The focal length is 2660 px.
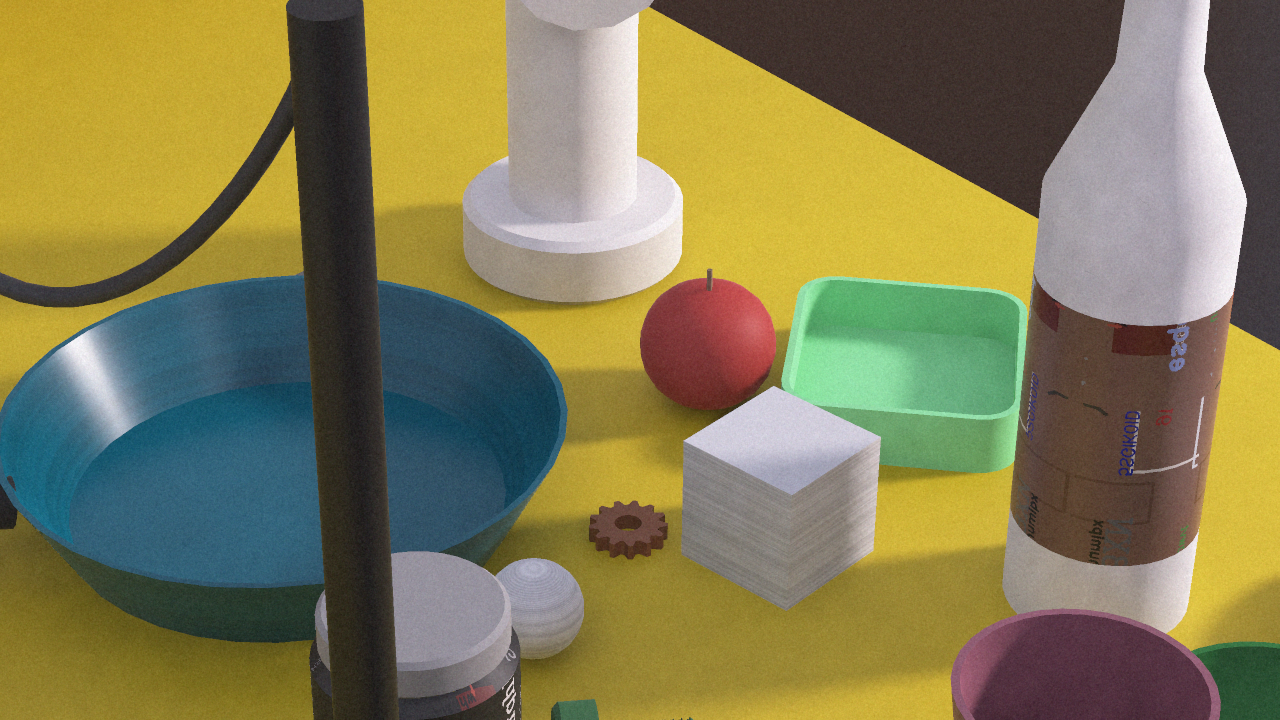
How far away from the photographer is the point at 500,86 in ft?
4.899

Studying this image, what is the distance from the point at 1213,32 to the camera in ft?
11.639

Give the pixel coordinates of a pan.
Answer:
[230,451]

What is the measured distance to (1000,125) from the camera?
330.8cm

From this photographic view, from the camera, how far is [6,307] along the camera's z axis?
4.207 feet

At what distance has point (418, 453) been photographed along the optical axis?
1171mm

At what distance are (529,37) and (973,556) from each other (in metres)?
0.327

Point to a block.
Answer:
(779, 496)

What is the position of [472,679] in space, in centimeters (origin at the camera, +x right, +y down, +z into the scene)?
(-5.5, 10.5, 87.5)

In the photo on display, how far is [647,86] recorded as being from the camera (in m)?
1.495

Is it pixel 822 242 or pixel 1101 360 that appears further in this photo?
pixel 822 242

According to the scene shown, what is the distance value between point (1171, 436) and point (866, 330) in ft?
0.891

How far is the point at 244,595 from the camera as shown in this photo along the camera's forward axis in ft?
3.360

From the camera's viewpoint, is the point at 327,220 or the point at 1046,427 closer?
the point at 327,220

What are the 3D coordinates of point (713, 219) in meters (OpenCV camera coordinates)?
(0.038, -0.072, 1.364)

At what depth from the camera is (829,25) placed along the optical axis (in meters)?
3.556

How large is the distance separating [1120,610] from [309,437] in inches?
14.41

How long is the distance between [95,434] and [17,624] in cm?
12.4

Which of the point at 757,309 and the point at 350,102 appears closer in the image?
the point at 350,102
